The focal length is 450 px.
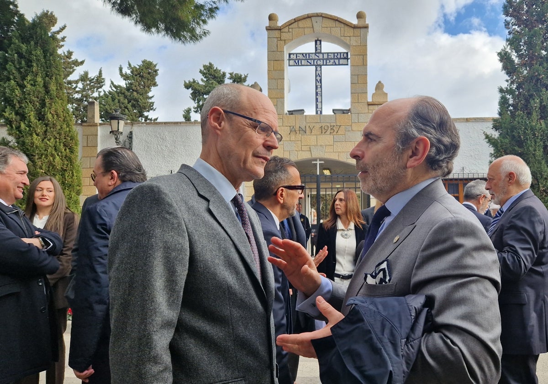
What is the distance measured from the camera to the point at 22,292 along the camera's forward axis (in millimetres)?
2857

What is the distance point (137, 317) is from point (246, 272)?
0.39m

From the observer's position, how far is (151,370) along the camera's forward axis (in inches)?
52.9

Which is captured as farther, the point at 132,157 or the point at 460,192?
the point at 460,192

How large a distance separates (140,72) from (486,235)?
3620cm

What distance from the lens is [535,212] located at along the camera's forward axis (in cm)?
314

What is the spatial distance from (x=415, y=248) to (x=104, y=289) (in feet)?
6.49

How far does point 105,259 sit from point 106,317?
340mm

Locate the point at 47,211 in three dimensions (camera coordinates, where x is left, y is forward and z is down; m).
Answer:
(2.24, 4.46, 0.20)

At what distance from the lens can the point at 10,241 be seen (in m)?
2.74

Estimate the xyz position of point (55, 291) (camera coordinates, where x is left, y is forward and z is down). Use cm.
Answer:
(203, 420, 93)

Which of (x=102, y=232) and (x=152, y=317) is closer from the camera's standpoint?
(x=152, y=317)

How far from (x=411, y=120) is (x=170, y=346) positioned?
3.68 feet

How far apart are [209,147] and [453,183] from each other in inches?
482

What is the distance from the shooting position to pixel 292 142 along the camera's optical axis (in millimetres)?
13391

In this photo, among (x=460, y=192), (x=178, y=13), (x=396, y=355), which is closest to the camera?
(x=396, y=355)

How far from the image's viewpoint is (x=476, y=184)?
565 cm

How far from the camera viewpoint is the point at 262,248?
1.82 meters

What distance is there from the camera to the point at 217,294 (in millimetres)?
1489

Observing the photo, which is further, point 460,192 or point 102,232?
point 460,192

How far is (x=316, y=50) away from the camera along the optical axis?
47.7 ft

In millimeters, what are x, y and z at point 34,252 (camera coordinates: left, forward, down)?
(1513, 2859, 383)

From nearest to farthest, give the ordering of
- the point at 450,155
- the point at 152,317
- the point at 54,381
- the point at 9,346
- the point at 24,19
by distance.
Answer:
the point at 152,317 → the point at 450,155 → the point at 9,346 → the point at 54,381 → the point at 24,19
